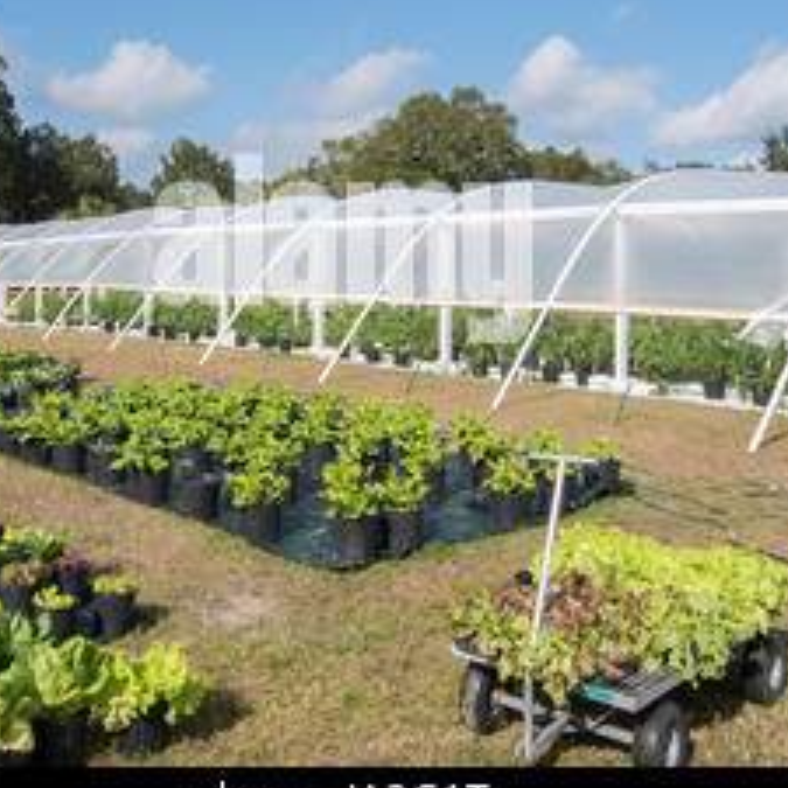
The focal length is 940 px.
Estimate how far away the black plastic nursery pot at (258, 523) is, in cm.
590.2
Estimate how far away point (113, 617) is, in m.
4.402
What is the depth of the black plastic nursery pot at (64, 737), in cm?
311.5
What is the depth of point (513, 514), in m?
6.148
